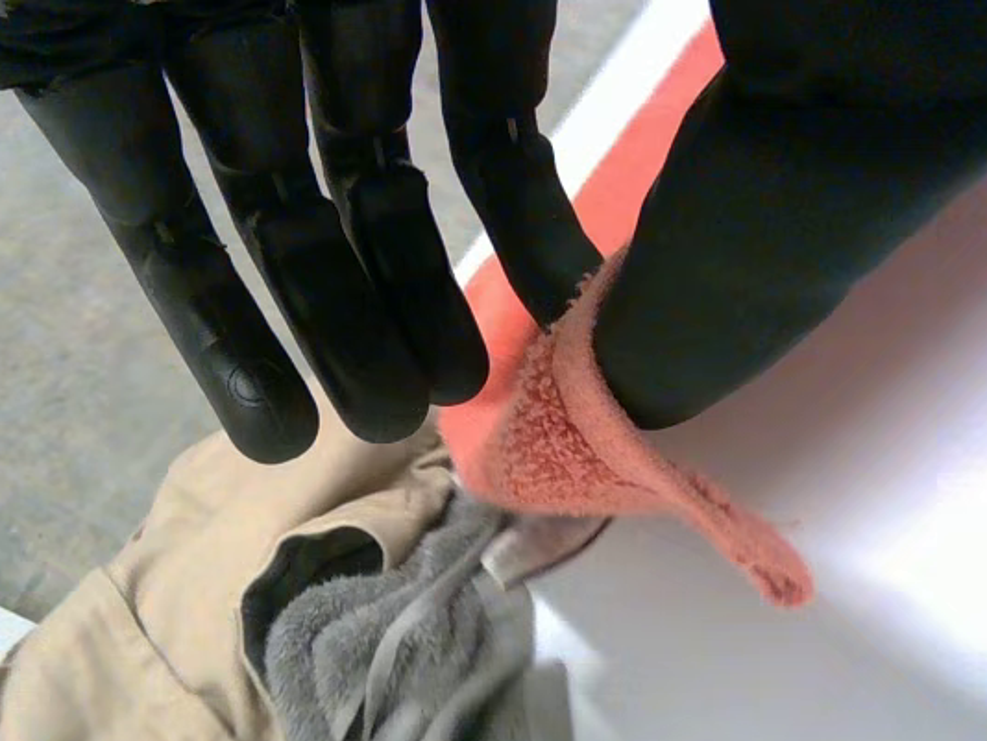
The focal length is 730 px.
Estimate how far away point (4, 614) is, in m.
0.582
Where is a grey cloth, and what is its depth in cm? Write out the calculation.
Pixel: (429, 728)
Edges: (270, 690), (566, 690)
Apparent size = 566 − 270 = 296 px
Actual size ≈ 10.0 cm
Depth = focal length × actual size / apparent size = 730 × 10.0 / 296 = 24.7 cm
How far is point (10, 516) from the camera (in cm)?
58.9
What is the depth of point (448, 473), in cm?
38.7
